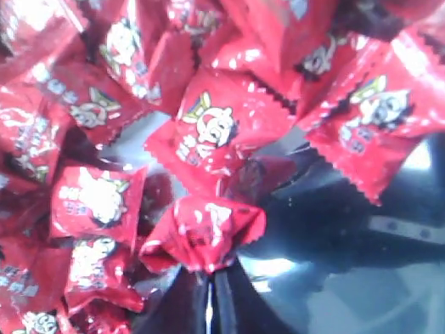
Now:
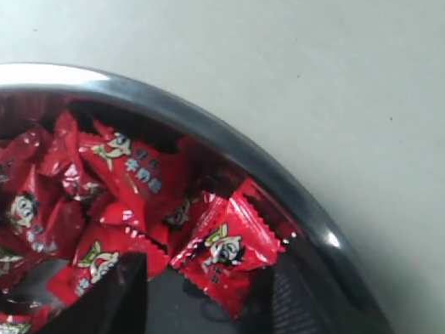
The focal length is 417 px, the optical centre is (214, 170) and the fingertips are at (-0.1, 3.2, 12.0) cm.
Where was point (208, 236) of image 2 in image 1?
[355, 92]
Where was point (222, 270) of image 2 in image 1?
[372, 135]
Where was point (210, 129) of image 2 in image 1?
out of view
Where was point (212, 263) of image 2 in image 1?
[361, 125]
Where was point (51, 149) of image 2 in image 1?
out of view
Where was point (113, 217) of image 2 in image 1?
[230, 61]
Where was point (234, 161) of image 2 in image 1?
out of view
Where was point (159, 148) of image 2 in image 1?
out of view
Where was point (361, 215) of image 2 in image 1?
out of view
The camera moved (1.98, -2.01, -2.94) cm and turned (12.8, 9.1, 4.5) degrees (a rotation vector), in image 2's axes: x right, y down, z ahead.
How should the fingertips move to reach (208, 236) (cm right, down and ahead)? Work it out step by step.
In image 1: (355, 92)
Lens distortion: small
Corrected for the turn = (355, 92) rotated by (-12.8, -9.1, -4.5) degrees = (280, 180)
Parallax in x = 280 - 208 = 72 px
Pixels from centre = 280 - 214 = 66 px
Depth = (focal length * move right - pixels from centre * move ahead) / parallax = (417 * 1.98 - 66 * (-2.94)) / 72 = (825.66 - (-194.04)) / 72 = 1019.7 / 72 = 14.2 cm
Right of the camera = (x - centre x) * depth / focal length = (208 - 214) * 14.2 / 417 = -0.2 cm
Down from the camera = (y - centre y) * depth / focal length = (236 - 170) * 14.2 / 417 = 2.2 cm
Offset = (right, down, depth) - fingertips = (-0.2, 2.2, 14.2) - (-0.1, 3.2, 12.0) = (-0.1, -1.0, 2.2) cm
Is that point where the fingertips would close? no
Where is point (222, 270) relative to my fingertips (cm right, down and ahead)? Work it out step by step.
In image 1: (372, 135)
Lens distortion: small
Corrected for the turn = (372, 135) rotated by (-12.8, -9.1, -4.5) degrees = (301, 219)
Parallax in x = 301 - 222 = 79 px
Pixels from centre = 301 - 214 = 87 px
Depth = (focal length * move right - pixels from centre * move ahead) / parallax = (417 * 1.98 - 87 * (-2.94)) / 79 = (825.66 - (-255.78)) / 79 = 1081.44 / 79 = 13.7 cm
Right of the camera = (x - centre x) * depth / focal length = (222 - 214) * 13.7 / 417 = 0.3 cm
Down from the camera = (y - centre y) * depth / focal length = (270 - 170) * 13.7 / 417 = 3.3 cm
Offset = (right, down, depth) - fingertips = (0.3, 3.3, 13.7) - (-0.1, 3.2, 12.0) = (0.4, 0.1, 1.7) cm
Is that point where the fingertips would close? no
